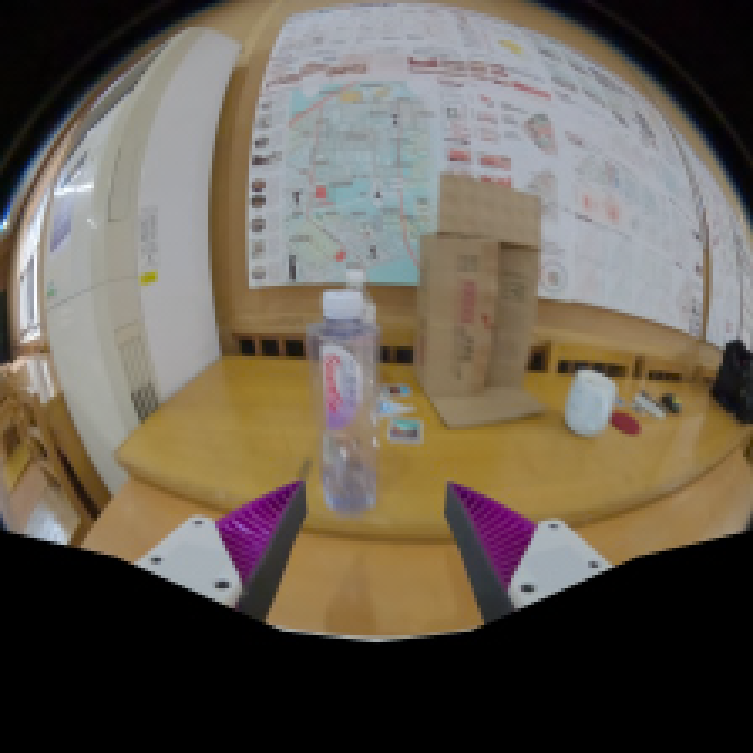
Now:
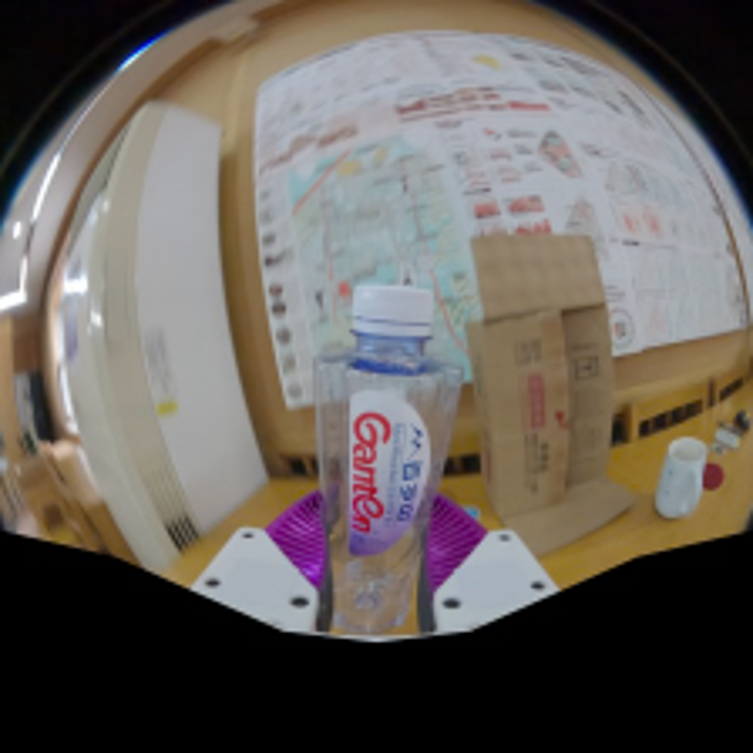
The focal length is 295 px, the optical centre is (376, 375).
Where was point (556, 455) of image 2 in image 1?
[478, 350]
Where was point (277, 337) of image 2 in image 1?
[251, 225]
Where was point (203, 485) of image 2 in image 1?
[168, 355]
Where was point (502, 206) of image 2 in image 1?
[474, 156]
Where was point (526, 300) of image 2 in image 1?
[473, 227]
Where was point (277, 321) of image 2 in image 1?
[254, 211]
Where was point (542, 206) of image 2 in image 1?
[510, 166]
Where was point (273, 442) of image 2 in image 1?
[229, 322]
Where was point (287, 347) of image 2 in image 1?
[259, 235]
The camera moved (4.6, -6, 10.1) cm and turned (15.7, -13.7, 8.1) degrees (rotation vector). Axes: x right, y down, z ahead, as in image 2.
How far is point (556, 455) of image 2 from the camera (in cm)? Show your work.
Same point in image 1: (478, 350)
Lens distortion: too large to triangulate
Depth ≈ 35.0 cm
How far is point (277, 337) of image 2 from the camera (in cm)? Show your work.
Same point in image 1: (251, 225)
Lens distortion: too large to triangulate
Depth ≈ 66.9 cm
